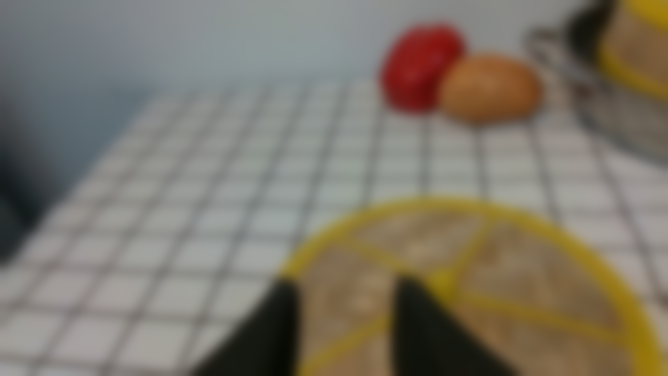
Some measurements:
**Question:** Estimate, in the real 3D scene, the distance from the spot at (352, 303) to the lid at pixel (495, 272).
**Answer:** 8.4 cm.

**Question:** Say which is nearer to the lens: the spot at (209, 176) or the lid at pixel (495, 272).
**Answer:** The lid at pixel (495, 272).

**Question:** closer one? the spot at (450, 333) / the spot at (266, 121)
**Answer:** The spot at (450, 333).

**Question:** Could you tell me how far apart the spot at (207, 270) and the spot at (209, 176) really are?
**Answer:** 12.9 cm.

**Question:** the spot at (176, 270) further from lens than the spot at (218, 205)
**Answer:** No.

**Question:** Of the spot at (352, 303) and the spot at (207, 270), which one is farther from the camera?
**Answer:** The spot at (207, 270).

